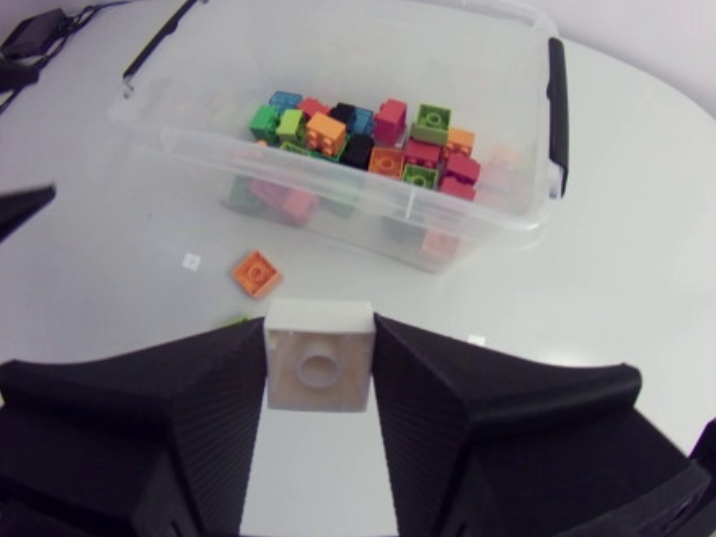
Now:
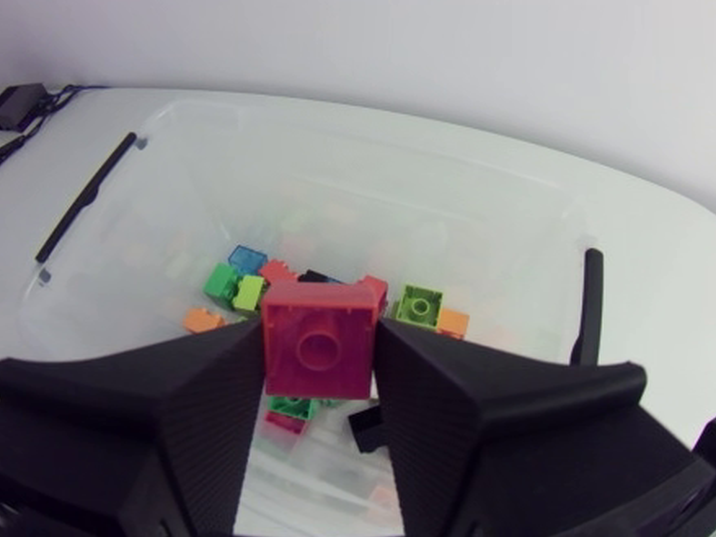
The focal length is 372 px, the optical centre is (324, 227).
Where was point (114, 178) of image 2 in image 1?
[189, 19]
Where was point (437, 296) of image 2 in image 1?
[447, 112]
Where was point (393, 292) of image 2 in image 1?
[411, 113]
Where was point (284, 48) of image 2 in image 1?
out of view
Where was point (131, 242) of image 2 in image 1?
[197, 73]
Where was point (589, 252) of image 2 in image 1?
[551, 41]
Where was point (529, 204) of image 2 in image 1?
[508, 24]
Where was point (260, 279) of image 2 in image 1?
[298, 112]
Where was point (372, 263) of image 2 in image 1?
[392, 90]
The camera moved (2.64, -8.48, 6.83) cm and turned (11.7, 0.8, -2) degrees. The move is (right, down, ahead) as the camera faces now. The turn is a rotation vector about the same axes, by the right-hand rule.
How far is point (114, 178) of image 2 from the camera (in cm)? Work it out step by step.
In image 1: (189, 19)
Lens distortion: too large to triangulate
Depth ≈ 20.7 cm
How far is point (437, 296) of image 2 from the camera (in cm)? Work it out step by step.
In image 1: (447, 112)
Lens distortion: too large to triangulate
Depth ≈ 26.5 cm
